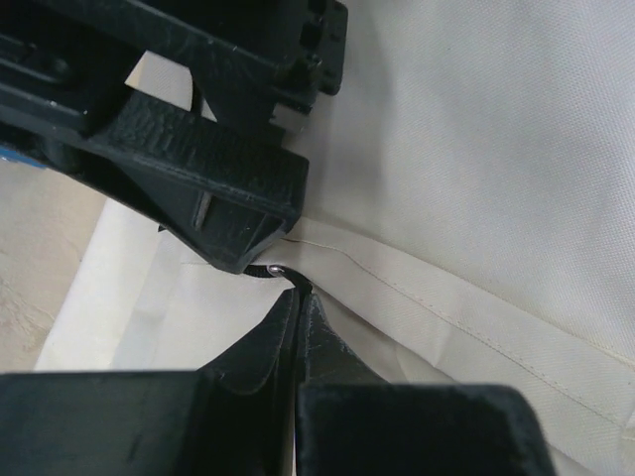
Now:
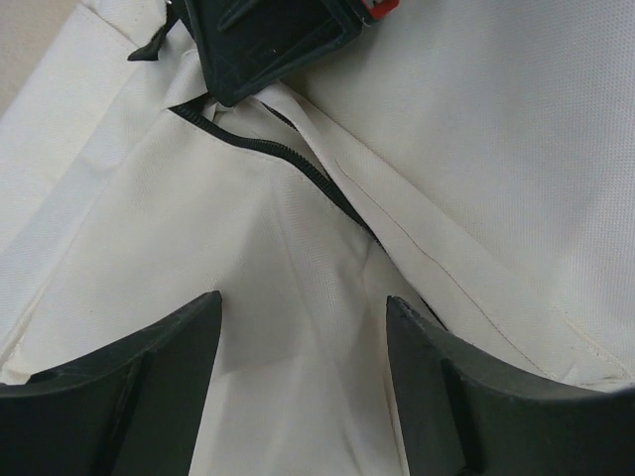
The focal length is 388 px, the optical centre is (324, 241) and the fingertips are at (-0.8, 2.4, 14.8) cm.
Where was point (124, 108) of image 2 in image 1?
[164, 261]
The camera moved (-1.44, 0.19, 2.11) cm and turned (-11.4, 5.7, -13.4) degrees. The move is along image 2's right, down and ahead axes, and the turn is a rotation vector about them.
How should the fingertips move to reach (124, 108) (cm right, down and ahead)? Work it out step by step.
In image 1: (164, 261)
Lens distortion: too large to triangulate
Estimated depth ≈ 17.4 cm
Right of the camera = (x - centre x) · depth / focal length = (124 - 324) · 17.4 / 388 = -9.0 cm
Down from the camera = (y - centre y) · depth / focal length = (108 - 241) · 17.4 / 388 = -6.0 cm
From the fingertips = (right, down, depth) - fingertips = (-9.0, -6.0, 17.4) - (-0.8, 2.4, 14.8) = (-8.2, -8.4, 2.6) cm
Between the fingers? no
